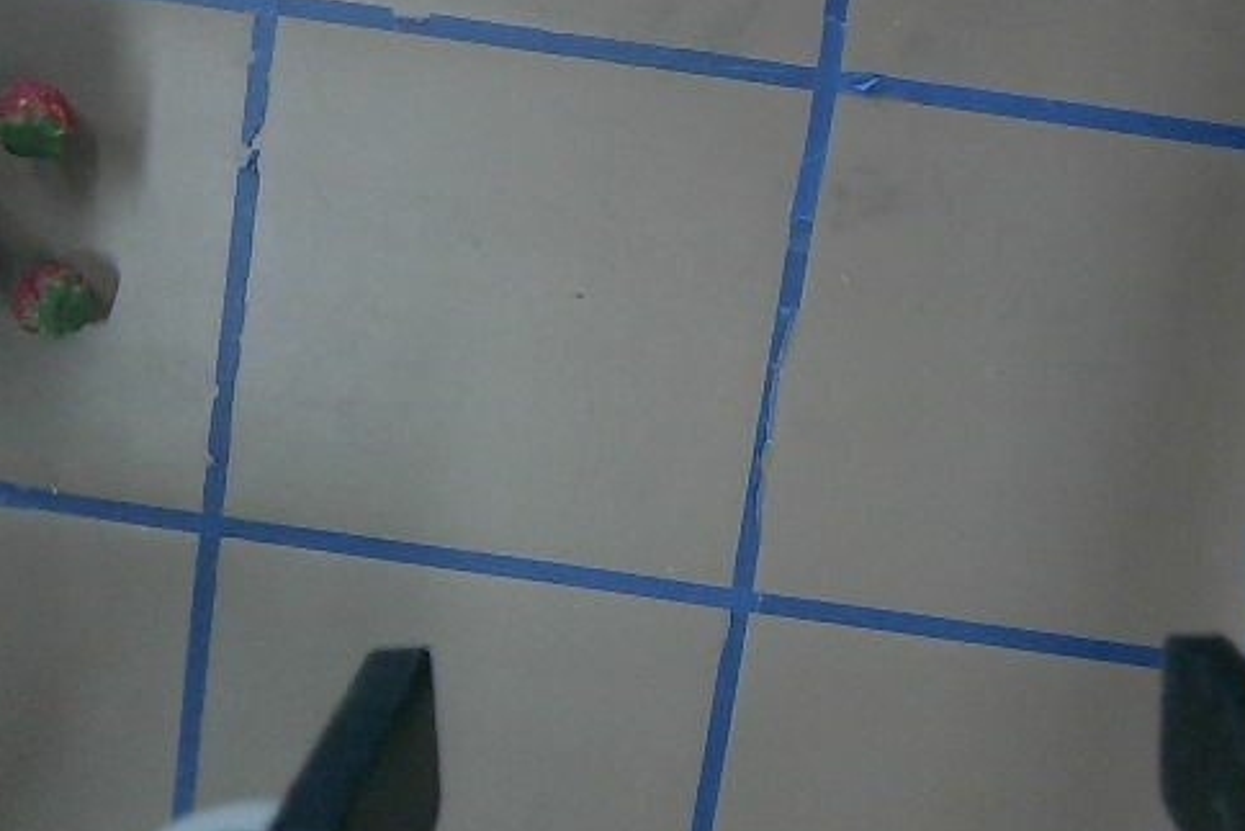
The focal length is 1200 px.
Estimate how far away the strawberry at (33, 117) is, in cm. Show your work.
True size ≈ 3.1 cm
Opposite edges: (20, 156), (44, 85)
Apparent size = √((44 - 20)² + (156 - 85)²) = 75 px
Distance = focal length × true size / apparent size = 1200 × 3.1 / 75 = 49.6 cm
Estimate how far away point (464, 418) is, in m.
0.539
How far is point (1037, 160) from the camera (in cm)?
52.0
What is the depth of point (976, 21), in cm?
51.3
